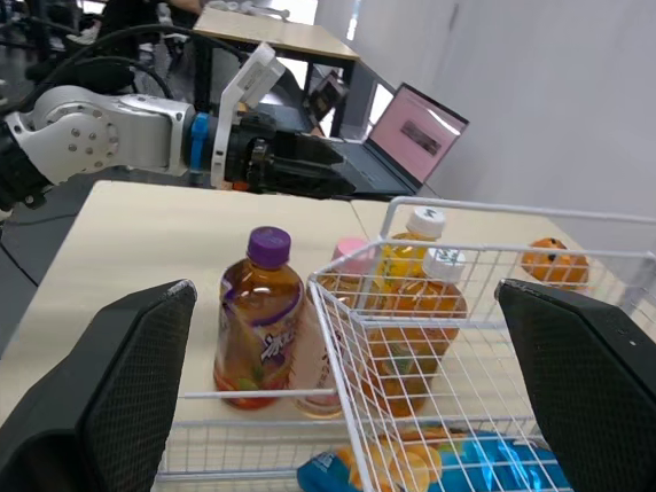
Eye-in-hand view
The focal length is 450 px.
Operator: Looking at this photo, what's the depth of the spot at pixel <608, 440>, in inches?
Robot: 2.7 in, roughly.
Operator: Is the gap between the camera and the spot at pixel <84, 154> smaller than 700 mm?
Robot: Yes.
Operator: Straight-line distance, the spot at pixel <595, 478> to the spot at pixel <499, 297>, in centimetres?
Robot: Somewhere around 4.3 cm.
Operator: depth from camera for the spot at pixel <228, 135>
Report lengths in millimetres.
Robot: Around 340 mm.
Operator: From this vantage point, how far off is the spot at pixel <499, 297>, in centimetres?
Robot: Estimated at 10.6 cm.
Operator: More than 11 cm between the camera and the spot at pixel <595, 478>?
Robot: No.
